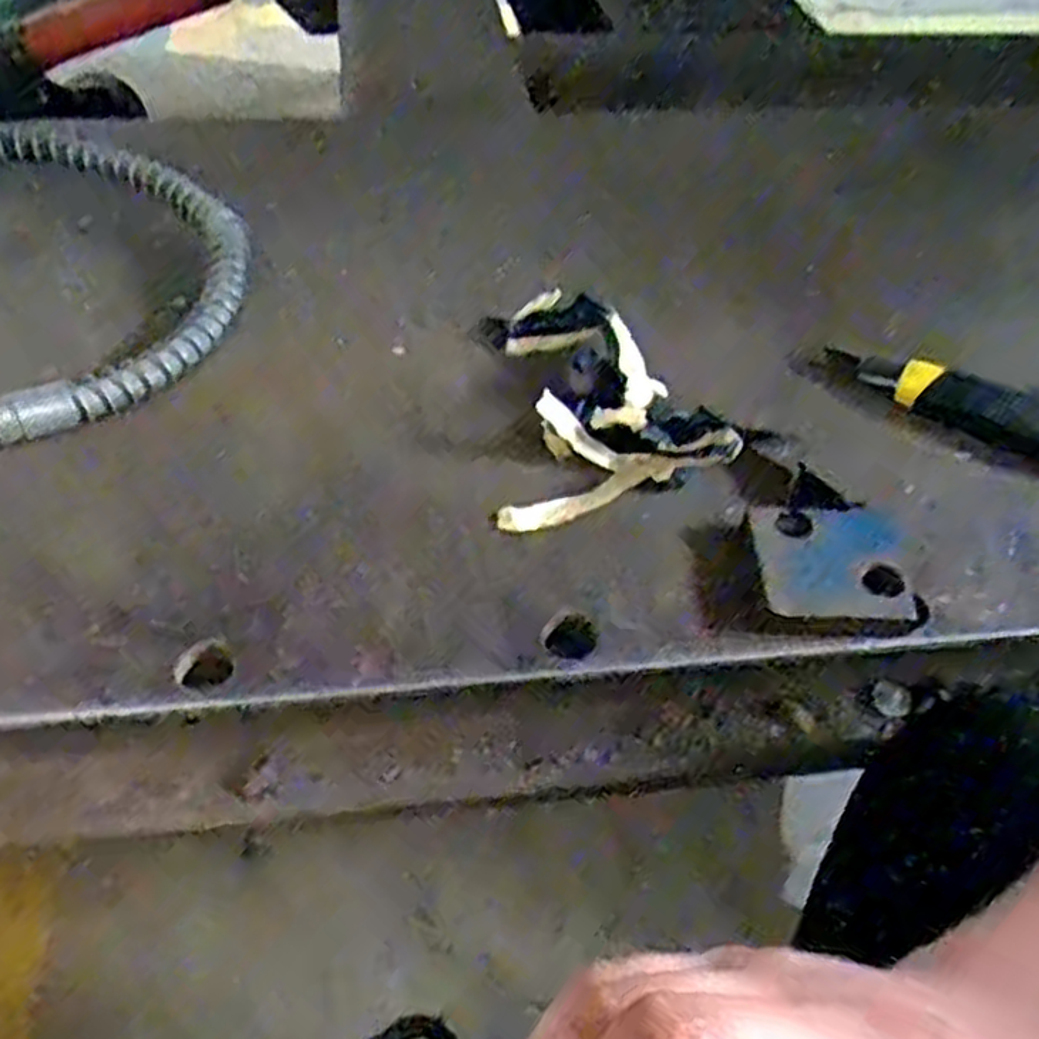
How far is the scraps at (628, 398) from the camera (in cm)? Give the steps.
Edge pixels: (480, 321), (781, 444)
Real size ≈ 16.4 cm
Size in the image = √((781 − 480)² + (444 − 321)²) = 325 px
Focal length ≈ 990 px
Depth = focal length × real size ÷ size in the image = 990 × 16.4 ÷ 325 = 50.0 cm
